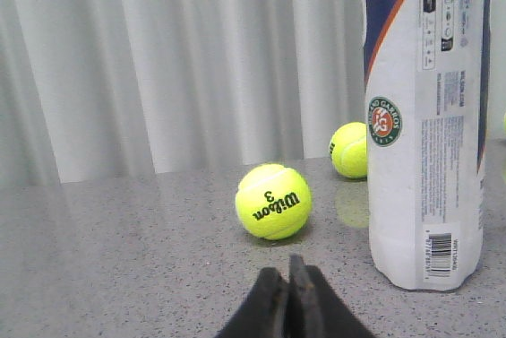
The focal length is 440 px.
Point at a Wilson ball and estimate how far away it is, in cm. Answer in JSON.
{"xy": [273, 202], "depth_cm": 36.7}
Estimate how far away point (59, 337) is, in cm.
29.1
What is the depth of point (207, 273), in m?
0.351
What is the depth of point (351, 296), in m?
0.300
